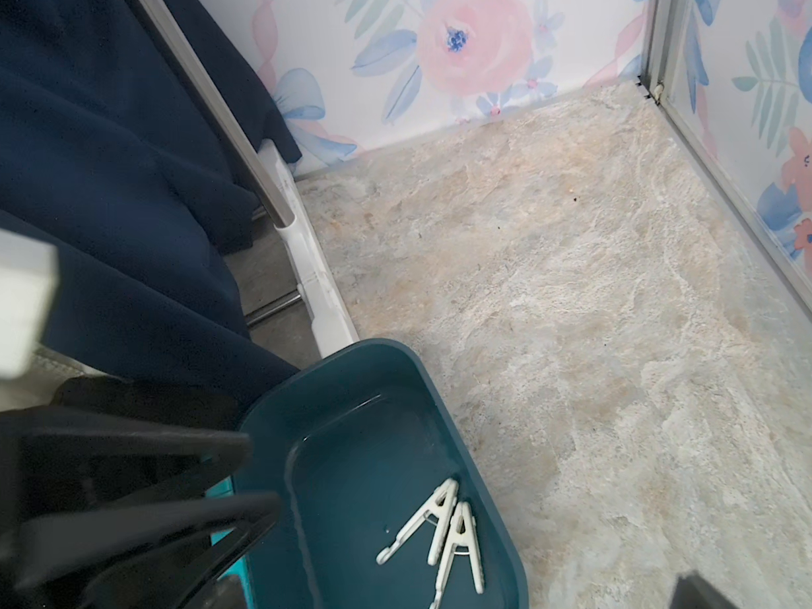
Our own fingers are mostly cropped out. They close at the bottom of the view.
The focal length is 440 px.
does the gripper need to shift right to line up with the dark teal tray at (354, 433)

no

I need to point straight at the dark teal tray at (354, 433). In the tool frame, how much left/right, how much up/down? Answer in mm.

Shift 106 mm left and 154 mm down.

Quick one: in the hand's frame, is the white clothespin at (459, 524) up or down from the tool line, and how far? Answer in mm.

You'd move 176 mm down.

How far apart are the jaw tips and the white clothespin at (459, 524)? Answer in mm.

That's about 255 mm.

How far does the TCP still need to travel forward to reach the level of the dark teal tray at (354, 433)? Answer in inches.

10.2 in more.

